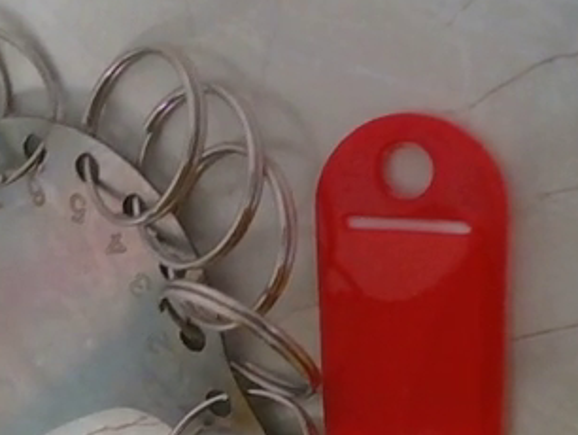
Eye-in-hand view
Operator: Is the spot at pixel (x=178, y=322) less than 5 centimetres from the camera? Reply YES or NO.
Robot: NO
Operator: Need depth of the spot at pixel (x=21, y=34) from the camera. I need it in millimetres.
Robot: 104 millimetres
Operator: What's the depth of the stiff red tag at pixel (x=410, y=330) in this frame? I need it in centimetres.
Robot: 8.2 centimetres
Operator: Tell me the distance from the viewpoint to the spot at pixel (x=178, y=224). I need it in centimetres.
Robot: 9.8 centimetres
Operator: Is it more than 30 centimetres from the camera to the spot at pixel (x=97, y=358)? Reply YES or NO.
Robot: NO
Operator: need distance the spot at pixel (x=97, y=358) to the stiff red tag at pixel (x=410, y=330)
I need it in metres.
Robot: 0.052 metres
